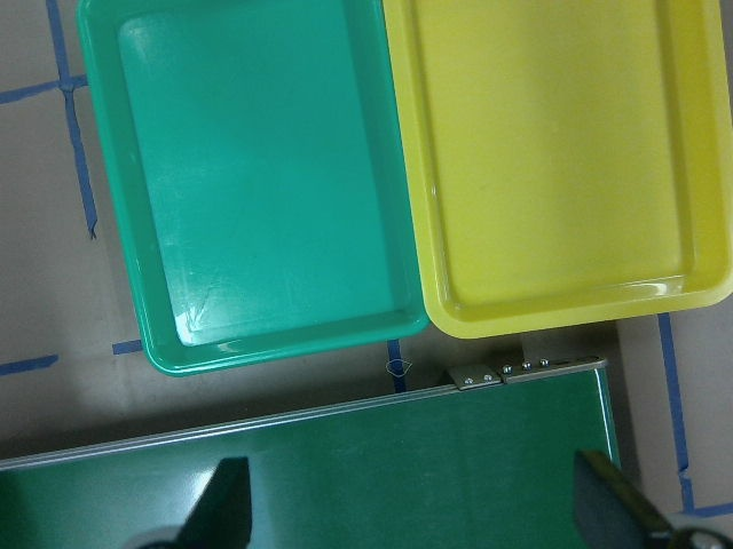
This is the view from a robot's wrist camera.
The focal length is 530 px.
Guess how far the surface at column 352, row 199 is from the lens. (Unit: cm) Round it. 46
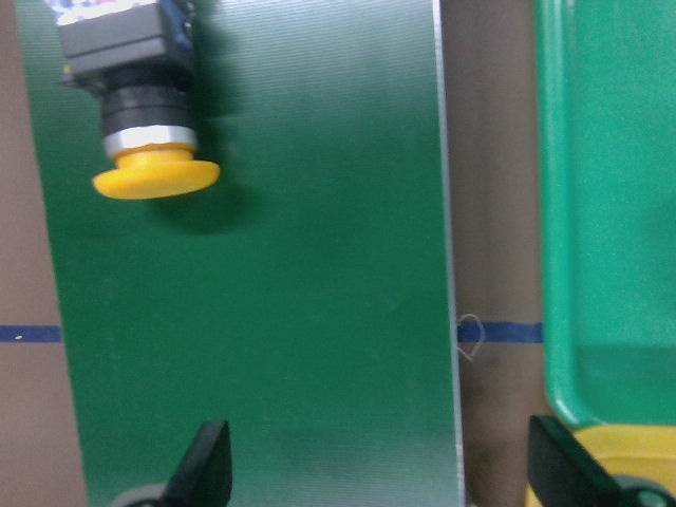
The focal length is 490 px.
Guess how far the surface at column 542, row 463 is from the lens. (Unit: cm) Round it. 14
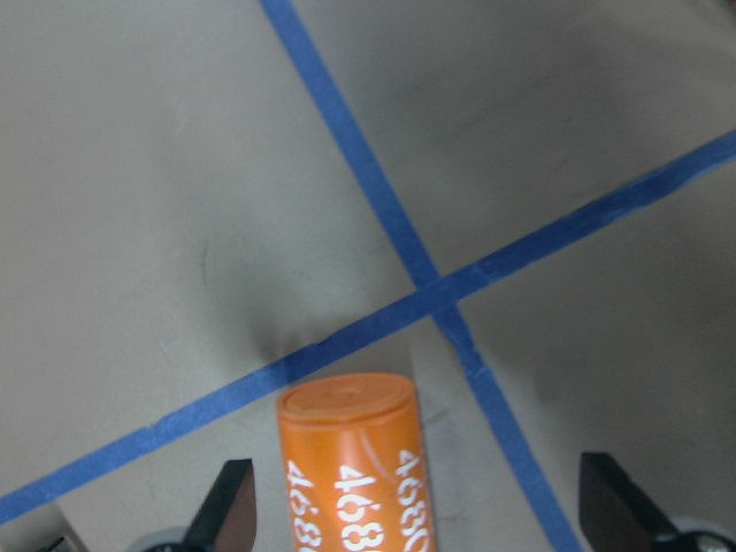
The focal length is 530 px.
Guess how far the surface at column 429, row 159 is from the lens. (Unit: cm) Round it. 19
